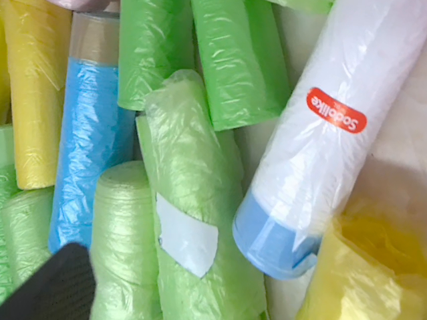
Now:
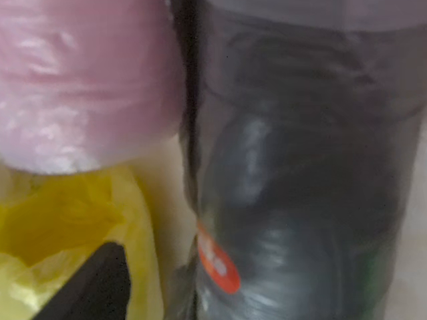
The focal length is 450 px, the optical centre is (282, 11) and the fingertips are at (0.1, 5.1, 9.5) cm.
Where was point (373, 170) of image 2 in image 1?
out of view
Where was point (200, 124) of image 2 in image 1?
out of view
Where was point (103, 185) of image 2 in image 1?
[407, 239]
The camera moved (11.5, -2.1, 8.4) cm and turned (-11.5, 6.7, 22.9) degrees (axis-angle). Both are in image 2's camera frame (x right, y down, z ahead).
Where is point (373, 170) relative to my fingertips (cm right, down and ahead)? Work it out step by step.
In image 1: out of view, so can't triangulate
Estimated depth ~ 7.9 cm
Right of the camera ~ 1.6 cm
Down from the camera ~ 2.6 cm
Offset = (right, down, depth) - fingertips = (1.6, 2.6, 7.9) - (0.1, 5.1, 9.5) = (1.5, -2.5, -1.6) cm
Would closing now pinch that exact spot? no
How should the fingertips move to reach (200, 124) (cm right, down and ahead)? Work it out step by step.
In image 1: out of view, so can't triangulate
Estimated depth ~ 8.5 cm
Right of the camera = (x - centre x) * depth / focal length = (200 - 282) * 8.5 / 450 = -1.5 cm
Down from the camera = (y - centre y) * depth / focal length = (124 - 11) * 8.5 / 450 = 2.1 cm
Offset = (right, down, depth) - fingertips = (-1.5, 2.1, 8.5) - (0.1, 5.1, 9.5) = (-1.6, -3.0, -1.0) cm
Would closing now pinch that exact spot? no
